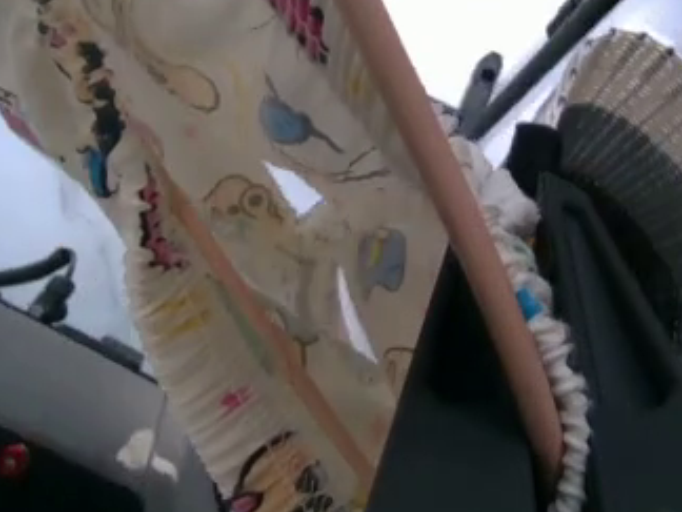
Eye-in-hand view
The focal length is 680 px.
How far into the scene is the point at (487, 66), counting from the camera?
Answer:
Roughly 102.1 cm.
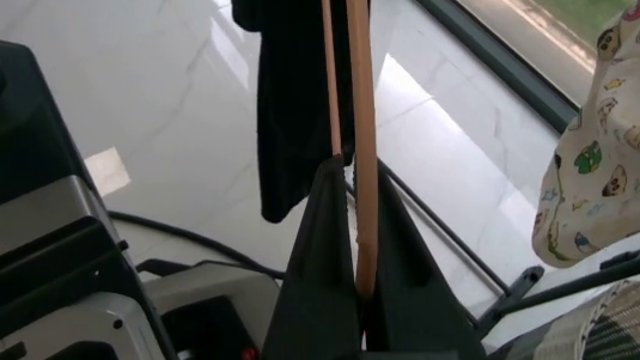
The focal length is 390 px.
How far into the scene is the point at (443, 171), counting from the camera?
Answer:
Roughly 116.1 cm.
